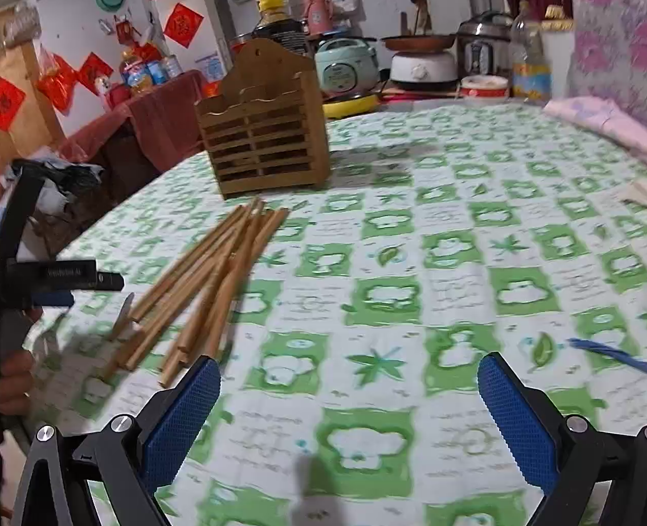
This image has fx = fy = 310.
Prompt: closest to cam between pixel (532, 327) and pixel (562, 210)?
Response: Pixel (532, 327).

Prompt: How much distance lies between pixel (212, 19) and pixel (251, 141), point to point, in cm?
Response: Approximately 248.6 centimeters.

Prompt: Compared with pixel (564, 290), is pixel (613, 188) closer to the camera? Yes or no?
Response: No.

